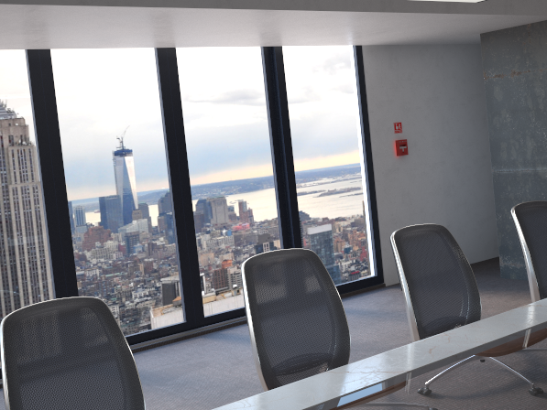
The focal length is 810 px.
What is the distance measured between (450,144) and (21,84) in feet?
16.1

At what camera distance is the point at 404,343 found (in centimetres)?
629

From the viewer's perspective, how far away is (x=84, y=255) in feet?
22.1

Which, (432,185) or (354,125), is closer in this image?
(354,125)

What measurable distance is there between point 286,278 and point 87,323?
0.97 metres

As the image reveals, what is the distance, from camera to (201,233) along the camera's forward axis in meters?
7.40

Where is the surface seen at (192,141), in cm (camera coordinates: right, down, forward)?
(-73, -58, 734)

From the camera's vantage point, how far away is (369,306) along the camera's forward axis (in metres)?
7.75

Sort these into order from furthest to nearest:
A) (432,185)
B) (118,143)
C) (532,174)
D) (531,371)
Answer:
(432,185)
(532,174)
(118,143)
(531,371)

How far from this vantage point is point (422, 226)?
4.13m

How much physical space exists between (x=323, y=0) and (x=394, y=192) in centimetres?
341

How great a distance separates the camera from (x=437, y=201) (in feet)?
29.9

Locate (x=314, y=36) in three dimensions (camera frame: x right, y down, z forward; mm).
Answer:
(363, -1489, 7107)

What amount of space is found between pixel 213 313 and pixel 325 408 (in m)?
4.78

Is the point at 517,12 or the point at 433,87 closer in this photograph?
the point at 517,12

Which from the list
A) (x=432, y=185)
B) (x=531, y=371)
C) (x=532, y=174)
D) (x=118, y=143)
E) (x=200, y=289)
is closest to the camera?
(x=531, y=371)

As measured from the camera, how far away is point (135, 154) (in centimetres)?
701

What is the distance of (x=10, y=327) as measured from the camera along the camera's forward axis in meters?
2.85

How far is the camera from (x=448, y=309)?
398 centimetres

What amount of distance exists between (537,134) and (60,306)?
19.6 feet

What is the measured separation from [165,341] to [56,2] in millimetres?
3443

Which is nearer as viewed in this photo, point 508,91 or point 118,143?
point 118,143

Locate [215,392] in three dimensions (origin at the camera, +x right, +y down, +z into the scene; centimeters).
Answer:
(-39, 127, 558)
